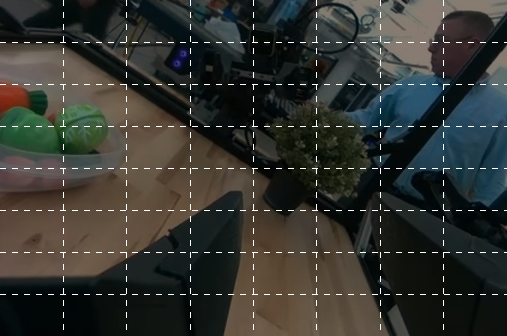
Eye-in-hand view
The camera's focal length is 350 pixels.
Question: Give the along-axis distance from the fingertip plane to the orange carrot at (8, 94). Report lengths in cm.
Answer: 25.0 centimeters

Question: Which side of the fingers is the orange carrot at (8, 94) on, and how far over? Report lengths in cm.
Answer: left 28.3 centimeters

